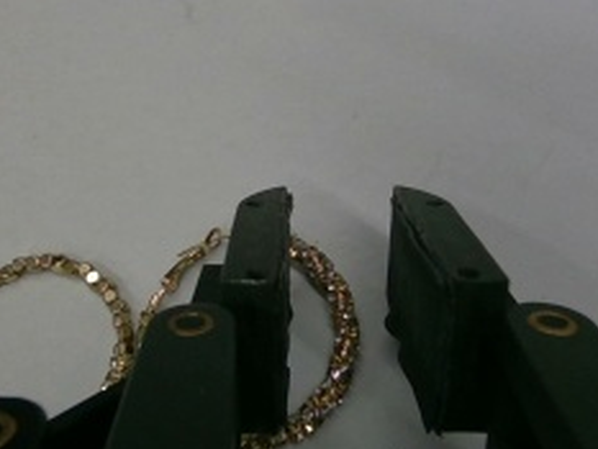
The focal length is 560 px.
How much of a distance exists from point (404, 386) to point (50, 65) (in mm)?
118

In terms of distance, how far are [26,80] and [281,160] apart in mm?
72

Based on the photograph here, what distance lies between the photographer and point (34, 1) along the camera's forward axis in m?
0.153

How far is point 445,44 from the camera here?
0.460 feet

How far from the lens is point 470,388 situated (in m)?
0.073

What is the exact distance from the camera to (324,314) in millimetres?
114

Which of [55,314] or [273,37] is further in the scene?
[273,37]

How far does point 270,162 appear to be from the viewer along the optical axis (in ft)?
0.423

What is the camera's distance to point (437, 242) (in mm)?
78

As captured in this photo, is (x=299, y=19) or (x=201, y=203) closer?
(x=201, y=203)

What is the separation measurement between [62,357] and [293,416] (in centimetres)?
4.8

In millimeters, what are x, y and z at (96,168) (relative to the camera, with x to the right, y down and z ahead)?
(-48, -13, 130)

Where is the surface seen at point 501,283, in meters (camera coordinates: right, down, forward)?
(0.025, 0.007, 0.069)

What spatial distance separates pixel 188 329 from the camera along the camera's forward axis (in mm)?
69

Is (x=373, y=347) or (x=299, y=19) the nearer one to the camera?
(x=373, y=347)

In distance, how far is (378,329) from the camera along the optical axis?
0.369 ft

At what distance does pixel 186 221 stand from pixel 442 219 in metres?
0.061

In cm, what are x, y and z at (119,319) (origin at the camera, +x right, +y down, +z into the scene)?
(-3.7, 2.0, 11.5)

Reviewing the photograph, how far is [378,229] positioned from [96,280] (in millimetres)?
61

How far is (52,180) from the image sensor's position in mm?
130
